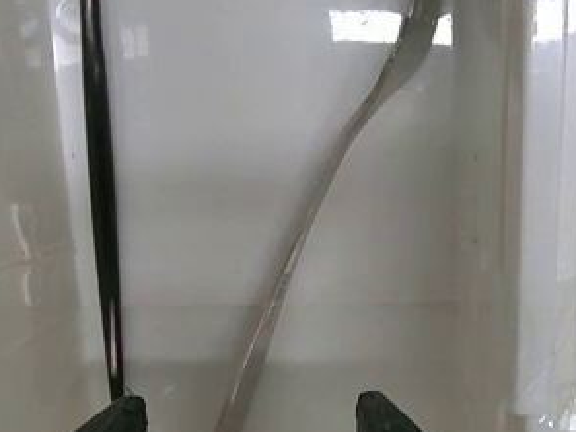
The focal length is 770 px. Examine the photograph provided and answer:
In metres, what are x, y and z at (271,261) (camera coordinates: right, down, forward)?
(-0.005, 0.015, 0.240)

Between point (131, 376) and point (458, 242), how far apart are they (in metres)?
0.114

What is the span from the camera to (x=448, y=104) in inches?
8.96

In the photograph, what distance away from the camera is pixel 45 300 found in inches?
8.99

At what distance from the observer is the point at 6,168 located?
8.29 inches

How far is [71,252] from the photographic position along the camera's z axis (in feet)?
0.805

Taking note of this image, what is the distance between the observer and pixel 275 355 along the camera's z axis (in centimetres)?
24.3

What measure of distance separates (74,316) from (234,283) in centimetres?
5.4

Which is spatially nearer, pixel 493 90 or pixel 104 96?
pixel 493 90

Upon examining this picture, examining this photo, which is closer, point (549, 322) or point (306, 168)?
point (549, 322)

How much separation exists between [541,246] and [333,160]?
0.327ft

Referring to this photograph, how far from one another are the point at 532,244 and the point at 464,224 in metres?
0.085

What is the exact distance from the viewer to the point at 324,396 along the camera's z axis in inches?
9.57

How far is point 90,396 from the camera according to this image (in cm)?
25.2

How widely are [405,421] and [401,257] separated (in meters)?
0.115

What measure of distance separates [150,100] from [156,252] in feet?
0.152

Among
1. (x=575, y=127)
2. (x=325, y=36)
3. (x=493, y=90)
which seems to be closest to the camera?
(x=575, y=127)

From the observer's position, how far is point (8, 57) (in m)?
0.216

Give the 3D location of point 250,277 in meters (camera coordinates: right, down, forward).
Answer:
(-0.012, 0.020, 0.241)

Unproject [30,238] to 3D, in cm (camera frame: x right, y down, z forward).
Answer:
(-7.4, 0.7, 22.1)

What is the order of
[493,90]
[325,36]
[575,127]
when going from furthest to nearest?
[325,36], [493,90], [575,127]

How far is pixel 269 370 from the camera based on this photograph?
244 millimetres
